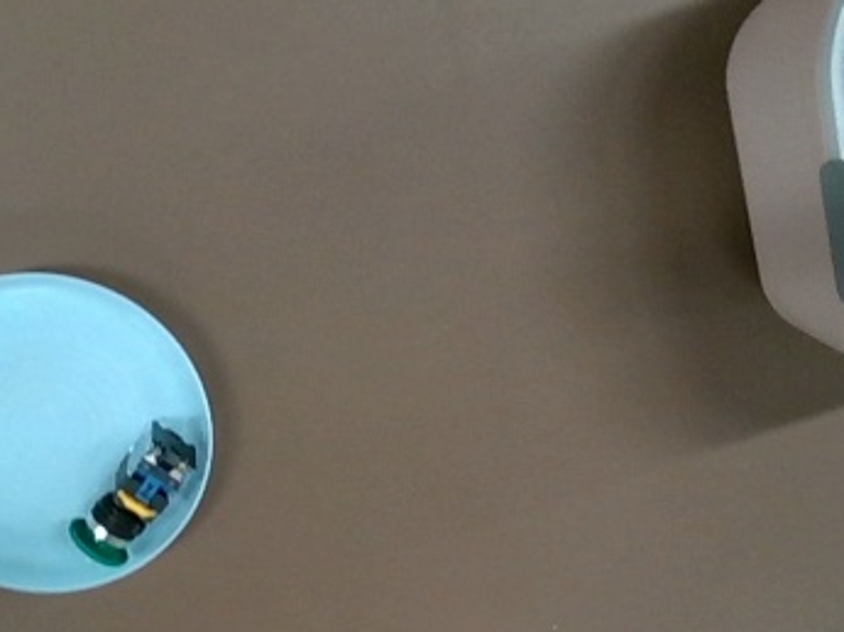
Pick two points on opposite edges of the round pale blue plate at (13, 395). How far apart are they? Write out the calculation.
Physical size ≈ 18.4 cm
Edges: (40, 273), (40, 591)
Apparent size = 591 - 273 = 318 px
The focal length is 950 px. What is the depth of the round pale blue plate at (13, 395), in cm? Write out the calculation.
Distance from the camera = focal length · physical size / apparent size = 950 · 18.4 / 318 = 55.0 cm
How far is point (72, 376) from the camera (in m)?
0.53
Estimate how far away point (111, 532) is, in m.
0.52
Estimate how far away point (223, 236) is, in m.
0.51
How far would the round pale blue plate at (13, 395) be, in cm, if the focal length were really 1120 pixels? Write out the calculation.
Distance from the camera = focal length · physical size / apparent size = 1120 · 18.4 / 318 = 64.8 cm
